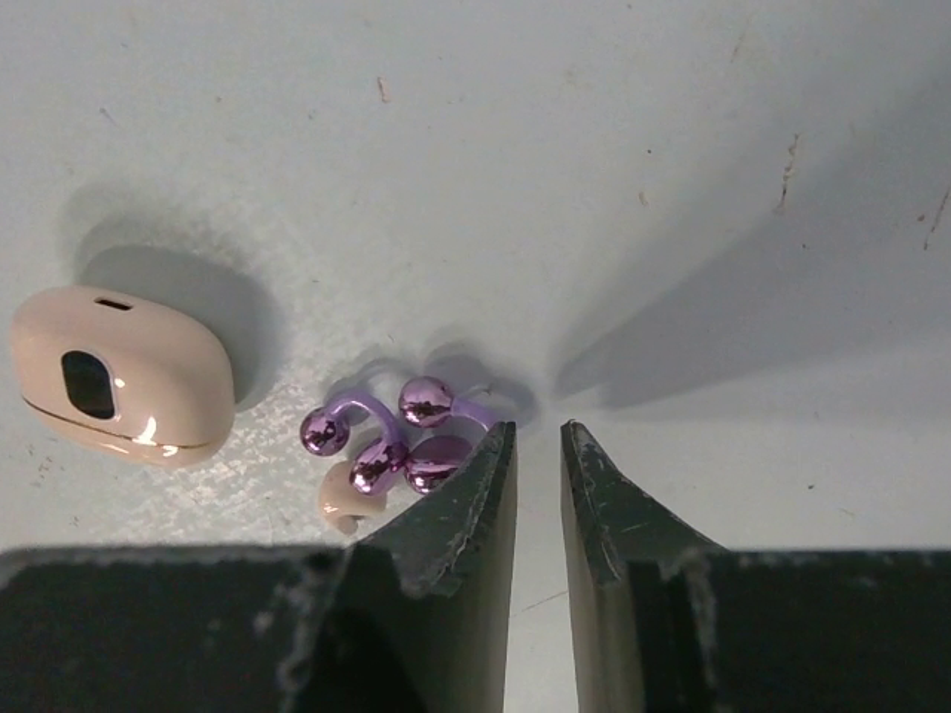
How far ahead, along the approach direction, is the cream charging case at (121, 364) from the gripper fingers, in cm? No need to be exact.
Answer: Along the gripper's pointing direction, the cream charging case at (121, 364) lies ahead of the fingertips by 1 centimetre.
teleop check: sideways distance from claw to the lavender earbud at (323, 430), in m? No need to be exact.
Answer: The left-right offset of the lavender earbud at (323, 430) with respect to the end effector is 0.06 metres to the left.
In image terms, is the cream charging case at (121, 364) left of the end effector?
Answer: Yes.
